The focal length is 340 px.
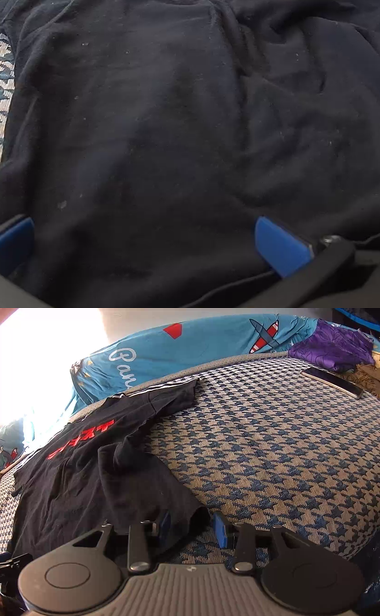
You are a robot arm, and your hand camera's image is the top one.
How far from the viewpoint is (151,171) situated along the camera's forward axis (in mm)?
173

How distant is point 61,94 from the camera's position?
200mm

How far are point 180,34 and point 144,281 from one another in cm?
18.7

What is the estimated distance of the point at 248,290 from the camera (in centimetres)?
13.7

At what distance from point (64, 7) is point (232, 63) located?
0.156 meters

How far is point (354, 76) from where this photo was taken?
257 millimetres

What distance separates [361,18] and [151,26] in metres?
0.235

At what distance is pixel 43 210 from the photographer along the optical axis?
0.152m

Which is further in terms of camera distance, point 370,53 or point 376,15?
point 376,15

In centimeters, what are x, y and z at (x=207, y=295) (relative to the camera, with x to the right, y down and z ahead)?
(0.8, 6.0, 13.7)

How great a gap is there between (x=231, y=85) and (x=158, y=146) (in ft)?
0.234

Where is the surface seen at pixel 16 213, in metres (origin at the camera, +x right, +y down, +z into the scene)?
(-0.081, 0.029, 0.146)

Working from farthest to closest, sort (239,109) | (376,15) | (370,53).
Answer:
1. (376,15)
2. (370,53)
3. (239,109)

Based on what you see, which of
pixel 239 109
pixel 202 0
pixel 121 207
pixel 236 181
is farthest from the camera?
pixel 202 0

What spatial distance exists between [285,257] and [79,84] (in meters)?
0.163

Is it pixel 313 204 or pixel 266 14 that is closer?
pixel 313 204

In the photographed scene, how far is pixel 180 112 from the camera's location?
0.660 ft

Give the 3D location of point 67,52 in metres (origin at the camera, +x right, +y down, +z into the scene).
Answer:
(-0.086, -0.072, 0.225)

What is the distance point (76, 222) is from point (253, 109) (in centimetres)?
12.6

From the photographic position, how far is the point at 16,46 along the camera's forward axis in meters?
0.229

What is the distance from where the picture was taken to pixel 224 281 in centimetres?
14.5

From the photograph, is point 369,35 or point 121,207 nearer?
point 121,207

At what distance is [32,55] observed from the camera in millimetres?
207
